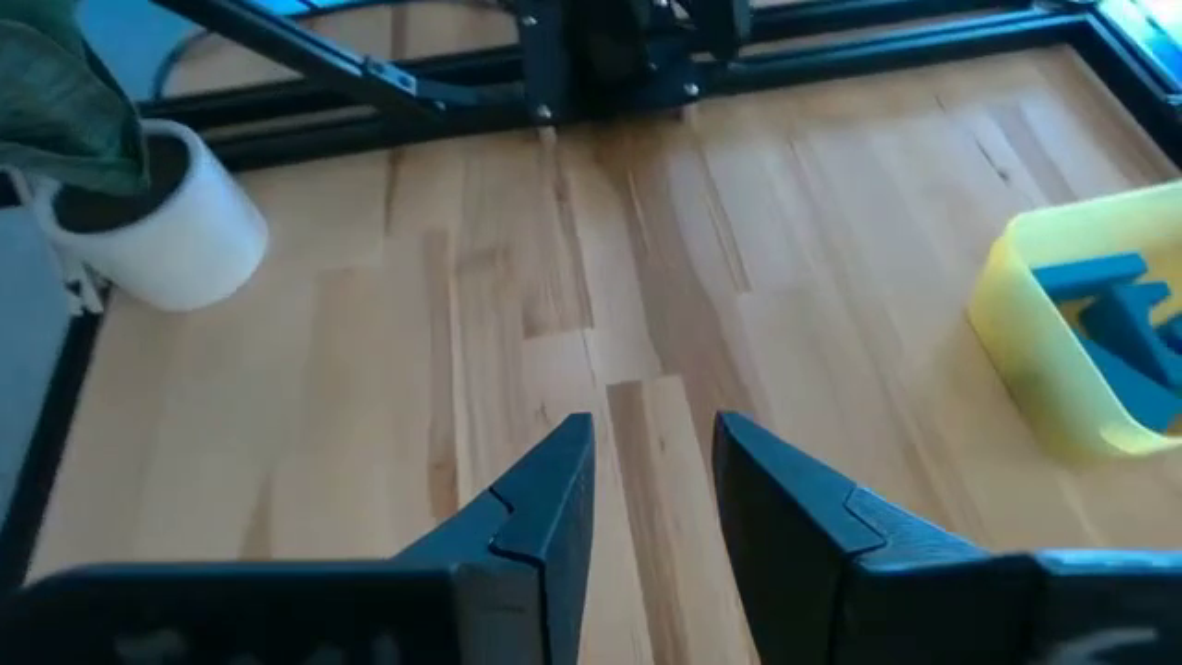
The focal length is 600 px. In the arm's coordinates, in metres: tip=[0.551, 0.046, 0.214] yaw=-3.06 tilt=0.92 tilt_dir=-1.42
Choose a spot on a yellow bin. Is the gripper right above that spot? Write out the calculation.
Yellow bin: at (1127, 222)
Where the gripper would land: (660, 604)
Offset right in the image ≈ 0.266 m
Offset up in the image ≈ 0.185 m
Image right, in the arm's axes = (cos(yaw), sin(yaw)) = (cos(-3.06), sin(-3.06)) = (-0.997, -0.082)
Image up, in the arm's axes = (-sin(yaw), cos(yaw)) = (0.082, -0.997)
Move = offset right × image right + offset up × image up = 0.266 × (-0.997, -0.082) + 0.185 × (0.082, -0.997) = (-0.250, -0.206) m
Target = tip + move = (0.551, 0.046) + (-0.250, -0.206) = (0.301, -0.160) m
Distance to move = √((-0.250)² + (-0.206)²) = 0.324 m
Lined up (within 0.02 m)? 0.324 ≥ 0.02, so no
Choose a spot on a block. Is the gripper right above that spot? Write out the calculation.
Block: at (1073, 279)
Where the gripper would land: (660, 604)
Offset right in the image ≈ 0.241 m
Offset up in the image ≈ 0.163 m
Image right, in the arm's axes = (cos(yaw), sin(yaw)) = (cos(-3.06), sin(-3.06)) = (-0.997, -0.082)
Image up, in the arm's axes = (-sin(yaw), cos(yaw)) = (0.082, -0.997)
Move = offset right × image right + offset up × image up = 0.241 × (-0.997, -0.082) + 0.163 × (0.082, -0.997) = (-0.227, -0.182) m
Target = tip + move = (0.551, 0.046) + (-0.227, -0.182) = (0.324, -0.136) m
Distance to move = √((-0.227)² + (-0.182)²) = 0.291 m
Lined up (within 0.02 m)? 0.291 ≥ 0.02, so no
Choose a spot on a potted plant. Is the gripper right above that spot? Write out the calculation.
Potted plant: at (141, 209)
Where the gripper would land: (660, 604)
Offset right in the image ≈ -0.291 m
Offset up in the image ≈ 0.198 m
Image right, in the arm's axes = (cos(yaw), sin(yaw)) = (cos(-3.06), sin(-3.06)) = (-0.997, -0.082)
Image up, in the arm's axes = (-sin(yaw), cos(yaw)) = (0.082, -0.997)
Move = offset right × image right + offset up × image up = -0.291 × (-0.997, -0.082) + 0.198 × (0.082, -0.997) = (0.306, -0.174) m
Target = tip + move = (0.551, 0.046) + (0.306, -0.174) = (0.857, -0.128) m
Distance to move = √(0.306² + (-0.174)²) = 0.352 m
Lined up (within 0.02 m)? 0.352 ≥ 0.02, so no
